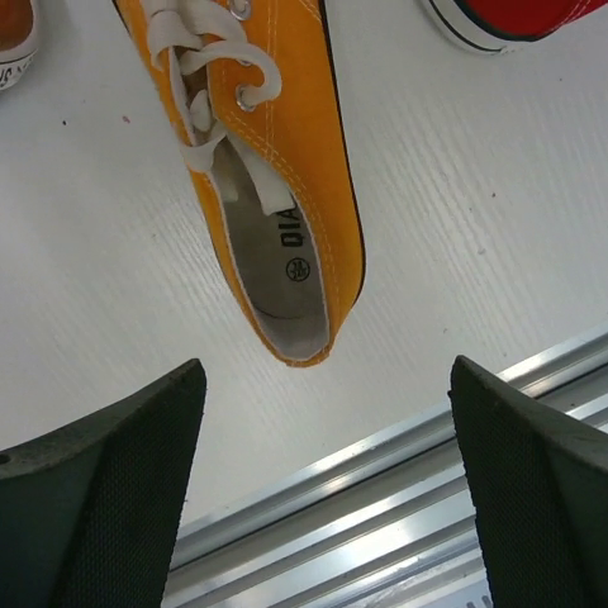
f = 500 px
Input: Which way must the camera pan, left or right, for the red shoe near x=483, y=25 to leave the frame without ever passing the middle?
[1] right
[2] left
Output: [2] left
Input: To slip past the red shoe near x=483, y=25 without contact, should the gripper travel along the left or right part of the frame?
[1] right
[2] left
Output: [2] left
